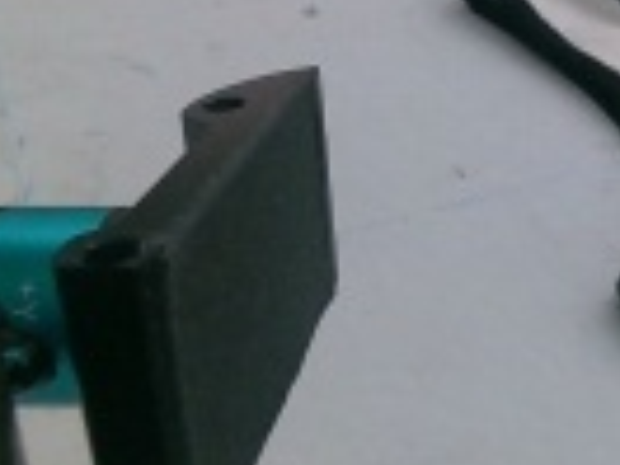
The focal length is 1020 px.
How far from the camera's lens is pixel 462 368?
19.2 centimetres

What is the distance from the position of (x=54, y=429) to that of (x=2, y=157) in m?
0.091

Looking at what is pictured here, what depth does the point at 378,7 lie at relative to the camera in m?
0.327

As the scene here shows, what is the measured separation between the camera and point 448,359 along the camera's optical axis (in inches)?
7.66

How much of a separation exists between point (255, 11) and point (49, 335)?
0.254 metres

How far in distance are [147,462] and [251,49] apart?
236 millimetres

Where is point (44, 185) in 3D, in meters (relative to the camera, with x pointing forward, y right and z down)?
(0.248, -0.056, -0.011)

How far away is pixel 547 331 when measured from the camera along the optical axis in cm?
19.8

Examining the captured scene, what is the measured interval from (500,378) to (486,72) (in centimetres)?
12.5

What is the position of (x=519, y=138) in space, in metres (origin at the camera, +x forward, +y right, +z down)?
(0.258, 0.053, -0.024)

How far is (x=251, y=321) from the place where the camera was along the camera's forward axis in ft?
0.289

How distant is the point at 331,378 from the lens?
7.57 inches

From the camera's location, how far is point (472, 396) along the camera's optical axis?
0.186 meters

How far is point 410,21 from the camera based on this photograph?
318mm

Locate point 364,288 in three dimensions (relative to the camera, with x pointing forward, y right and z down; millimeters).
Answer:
(212, 12, 11)

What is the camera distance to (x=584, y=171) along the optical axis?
24.4cm
